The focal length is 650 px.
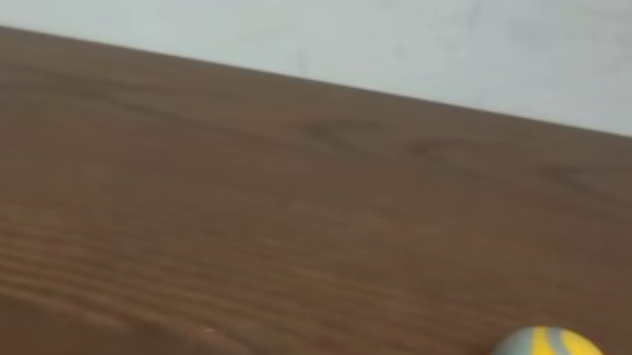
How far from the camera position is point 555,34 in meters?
0.571

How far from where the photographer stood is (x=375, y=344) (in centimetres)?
34.2

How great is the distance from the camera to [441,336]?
35.3 cm

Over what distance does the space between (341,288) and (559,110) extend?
338 millimetres

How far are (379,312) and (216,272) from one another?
0.096 m

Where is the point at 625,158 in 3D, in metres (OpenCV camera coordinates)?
(0.271, -0.017, 0.570)

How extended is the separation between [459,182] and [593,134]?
185 millimetres

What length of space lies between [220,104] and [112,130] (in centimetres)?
9.9

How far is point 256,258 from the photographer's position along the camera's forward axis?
15.29 inches

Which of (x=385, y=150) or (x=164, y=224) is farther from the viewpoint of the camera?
(x=385, y=150)

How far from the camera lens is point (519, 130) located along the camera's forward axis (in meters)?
0.589

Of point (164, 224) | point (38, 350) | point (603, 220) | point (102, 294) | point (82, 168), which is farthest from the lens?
point (603, 220)

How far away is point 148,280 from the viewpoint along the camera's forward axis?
359 mm

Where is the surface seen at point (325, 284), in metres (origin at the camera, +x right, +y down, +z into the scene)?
(0.006, 0.062, 0.377)

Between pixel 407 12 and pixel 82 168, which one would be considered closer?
pixel 82 168

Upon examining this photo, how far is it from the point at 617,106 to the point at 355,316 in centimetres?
37.7

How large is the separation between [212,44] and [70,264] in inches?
12.34

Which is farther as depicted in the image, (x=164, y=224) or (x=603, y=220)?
(x=603, y=220)

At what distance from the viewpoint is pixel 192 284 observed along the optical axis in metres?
0.362

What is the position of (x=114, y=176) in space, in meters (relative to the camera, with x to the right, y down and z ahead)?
(-0.138, -0.001, 0.441)

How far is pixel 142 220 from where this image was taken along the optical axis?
1.326 feet

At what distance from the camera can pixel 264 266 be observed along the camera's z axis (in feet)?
1.259

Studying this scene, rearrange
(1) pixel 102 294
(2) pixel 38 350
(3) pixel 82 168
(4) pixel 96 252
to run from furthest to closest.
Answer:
(3) pixel 82 168 → (4) pixel 96 252 → (1) pixel 102 294 → (2) pixel 38 350
